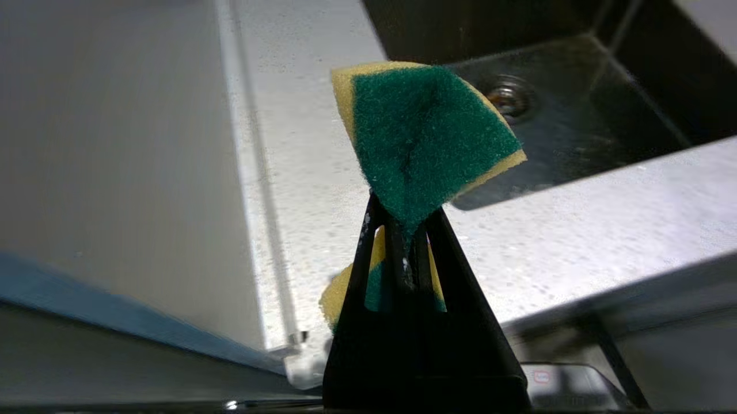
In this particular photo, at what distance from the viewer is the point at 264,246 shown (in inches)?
11.94

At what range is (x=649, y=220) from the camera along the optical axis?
1.040 ft

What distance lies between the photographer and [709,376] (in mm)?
715

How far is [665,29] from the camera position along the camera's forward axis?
0.50m

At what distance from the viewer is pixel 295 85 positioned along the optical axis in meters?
0.41

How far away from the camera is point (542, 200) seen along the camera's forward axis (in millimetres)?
328

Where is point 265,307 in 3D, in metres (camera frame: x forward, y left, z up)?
(0.278, 0.076, -0.071)

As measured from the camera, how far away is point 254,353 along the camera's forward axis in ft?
0.80

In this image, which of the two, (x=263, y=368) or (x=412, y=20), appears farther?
(x=412, y=20)

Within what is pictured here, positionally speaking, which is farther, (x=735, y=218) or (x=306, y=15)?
(x=306, y=15)

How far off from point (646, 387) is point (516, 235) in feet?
2.84

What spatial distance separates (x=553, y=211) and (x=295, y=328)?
0.24 m

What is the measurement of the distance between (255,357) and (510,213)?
23.3 cm

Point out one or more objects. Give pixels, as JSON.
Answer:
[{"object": "soft green-and-yellow sponge", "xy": [423, 134]}]

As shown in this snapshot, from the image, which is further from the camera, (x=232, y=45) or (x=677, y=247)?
(x=232, y=45)

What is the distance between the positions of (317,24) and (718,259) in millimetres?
473

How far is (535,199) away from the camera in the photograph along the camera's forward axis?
32.9 centimetres

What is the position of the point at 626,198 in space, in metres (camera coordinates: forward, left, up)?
(0.327, -0.227, 0.012)
